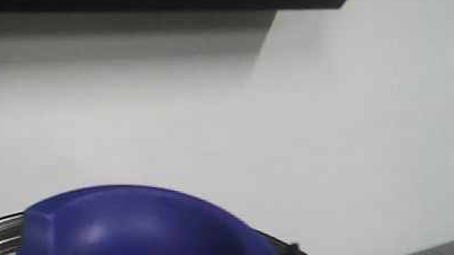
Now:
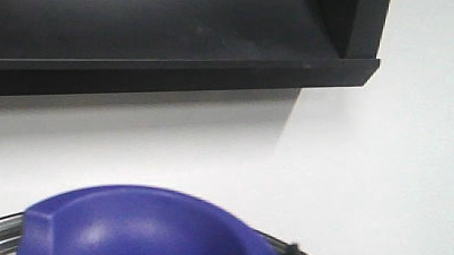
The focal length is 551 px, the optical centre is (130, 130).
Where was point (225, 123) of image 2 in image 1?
[193, 52]
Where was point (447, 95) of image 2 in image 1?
[430, 25]
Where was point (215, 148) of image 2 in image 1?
[182, 79]
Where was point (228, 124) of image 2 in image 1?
[195, 53]
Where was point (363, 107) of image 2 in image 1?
[341, 37]
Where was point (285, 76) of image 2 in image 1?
out of view
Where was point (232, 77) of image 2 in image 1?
out of view
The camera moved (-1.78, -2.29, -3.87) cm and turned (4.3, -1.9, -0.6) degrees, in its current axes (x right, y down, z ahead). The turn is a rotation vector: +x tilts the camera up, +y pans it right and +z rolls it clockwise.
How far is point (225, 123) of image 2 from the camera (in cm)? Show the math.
In image 1: (193, 52)
Lens distortion: small
Corrected for the turn = (193, 52) rotated by (-4.3, 1.9, 0.6) degrees = (212, 94)
Parallax in y = 94 - 123 = -29 px
Pixels from centre = 94 - 130 = -36 px
Depth = (focal length * move down - pixels from centre * move ahead) / parallax = (551 * (-2.29) - (-36) * (-3.87)) / (-29) = (-1261.79 - 139.32) / (-29) = -1401.11 / (-29) = 48.3 cm
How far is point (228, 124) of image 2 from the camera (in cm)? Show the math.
In image 1: (195, 53)
Lens distortion: small
Corrected for the turn = (195, 53) rotated by (-4.3, 1.9, 0.6) degrees = (214, 95)
Parallax in y = 95 - 124 = -29 px
Pixels from centre = 95 - 130 = -35 px
Depth = (focal length * move down - pixels from centre * move ahead) / parallax = (551 * (-2.29) - (-35) * (-3.87)) / (-29) = (-1261.79 - 135.45) / (-29) = -1397.24 / (-29) = 48.2 cm
